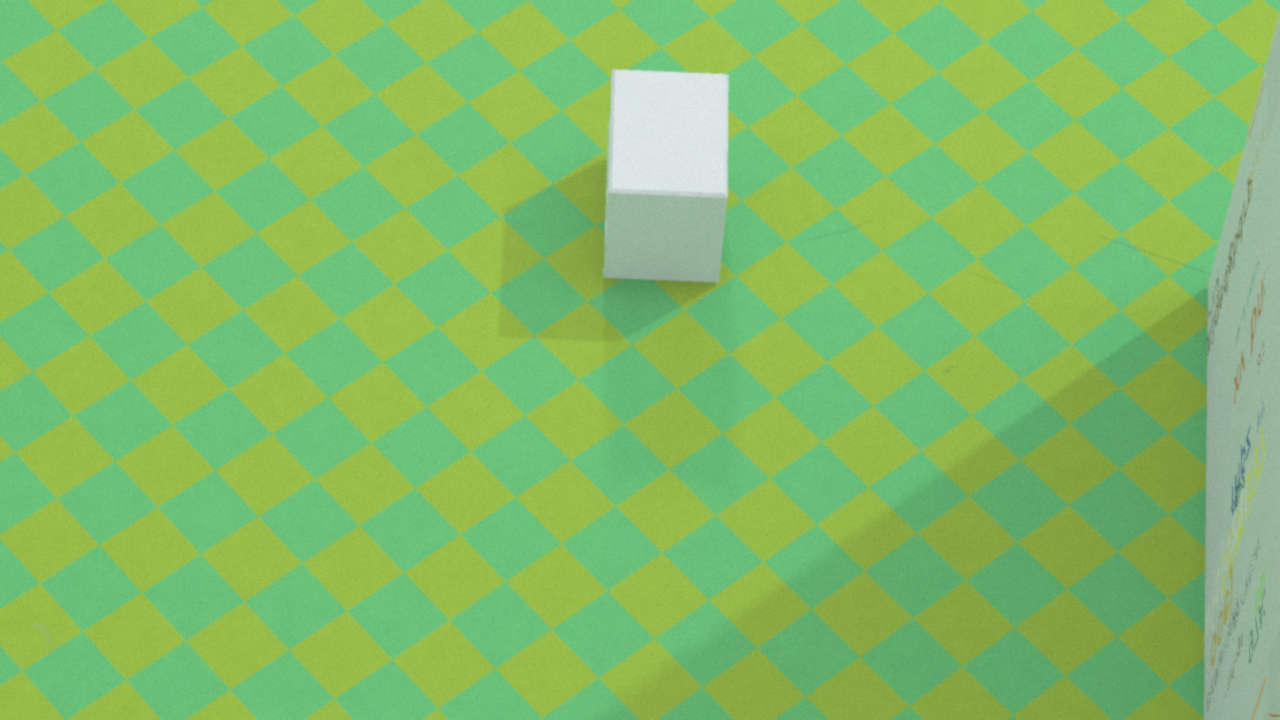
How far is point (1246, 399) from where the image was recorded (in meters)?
1.03

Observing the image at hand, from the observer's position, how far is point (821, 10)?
118.7 centimetres

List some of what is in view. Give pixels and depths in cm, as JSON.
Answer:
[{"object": "block", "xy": [666, 176], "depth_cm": 109.5}]

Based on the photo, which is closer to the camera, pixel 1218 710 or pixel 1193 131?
pixel 1218 710

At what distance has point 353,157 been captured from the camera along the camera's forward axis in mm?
1147

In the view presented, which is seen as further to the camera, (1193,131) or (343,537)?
(1193,131)

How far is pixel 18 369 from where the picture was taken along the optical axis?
109.7 centimetres

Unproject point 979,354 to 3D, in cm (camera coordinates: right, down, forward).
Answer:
(9.6, -0.2, 111.5)

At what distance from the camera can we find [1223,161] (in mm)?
1160

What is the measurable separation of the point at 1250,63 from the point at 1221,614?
0.22 meters

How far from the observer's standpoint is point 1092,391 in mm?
1109

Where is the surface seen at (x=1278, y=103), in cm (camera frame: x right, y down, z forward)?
(16.5, -6.6, 102.1)

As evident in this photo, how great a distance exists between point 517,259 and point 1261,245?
0.723ft

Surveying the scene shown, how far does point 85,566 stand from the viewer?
41.75 inches

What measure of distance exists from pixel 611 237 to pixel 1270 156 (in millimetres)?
191

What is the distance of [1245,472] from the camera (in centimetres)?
101.4

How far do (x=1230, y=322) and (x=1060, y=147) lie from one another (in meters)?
0.11

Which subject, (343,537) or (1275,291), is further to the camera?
(343,537)
